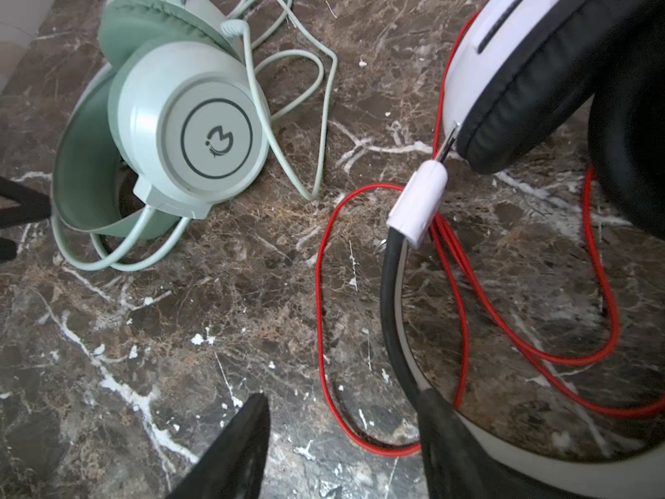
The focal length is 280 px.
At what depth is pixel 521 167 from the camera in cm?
17.7

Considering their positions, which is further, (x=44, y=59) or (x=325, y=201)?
(x=44, y=59)

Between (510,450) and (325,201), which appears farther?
(325,201)

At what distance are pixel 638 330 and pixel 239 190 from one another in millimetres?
266

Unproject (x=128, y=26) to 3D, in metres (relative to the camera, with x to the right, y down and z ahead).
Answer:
(-0.147, -0.151, 0.207)

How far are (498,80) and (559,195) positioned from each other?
9.6 cm

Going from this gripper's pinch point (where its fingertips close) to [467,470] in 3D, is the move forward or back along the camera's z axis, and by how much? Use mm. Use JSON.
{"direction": "back", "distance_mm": 34}

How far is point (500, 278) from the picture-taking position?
16.5 centimetres

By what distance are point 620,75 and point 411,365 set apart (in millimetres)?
160

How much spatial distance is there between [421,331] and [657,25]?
0.537ft

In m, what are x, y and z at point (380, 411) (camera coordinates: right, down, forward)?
(0.029, 0.091, 0.169)

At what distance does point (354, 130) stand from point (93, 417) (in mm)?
302

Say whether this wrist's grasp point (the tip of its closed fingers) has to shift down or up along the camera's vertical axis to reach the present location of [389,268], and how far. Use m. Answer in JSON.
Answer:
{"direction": "up", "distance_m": 0.041}

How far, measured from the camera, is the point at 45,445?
24.4cm

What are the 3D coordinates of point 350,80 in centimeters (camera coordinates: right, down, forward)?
(1.6, -13.7, 23.9)

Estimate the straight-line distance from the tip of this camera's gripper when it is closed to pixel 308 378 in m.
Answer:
0.100

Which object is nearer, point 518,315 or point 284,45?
point 518,315

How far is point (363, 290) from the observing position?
19.0 centimetres

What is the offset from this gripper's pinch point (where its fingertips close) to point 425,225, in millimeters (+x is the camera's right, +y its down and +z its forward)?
(41, -60, 37)

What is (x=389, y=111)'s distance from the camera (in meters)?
0.219

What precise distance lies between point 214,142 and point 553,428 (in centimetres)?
26.3

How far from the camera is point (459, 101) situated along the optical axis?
0.131m

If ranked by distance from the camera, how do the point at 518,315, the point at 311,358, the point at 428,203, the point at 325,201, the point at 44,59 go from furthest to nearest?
the point at 44,59
the point at 325,201
the point at 311,358
the point at 518,315
the point at 428,203

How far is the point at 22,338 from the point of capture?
0.940 ft

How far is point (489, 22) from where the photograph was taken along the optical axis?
0.117 metres

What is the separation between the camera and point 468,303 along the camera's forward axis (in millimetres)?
168

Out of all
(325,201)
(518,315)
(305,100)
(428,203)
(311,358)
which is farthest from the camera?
(305,100)
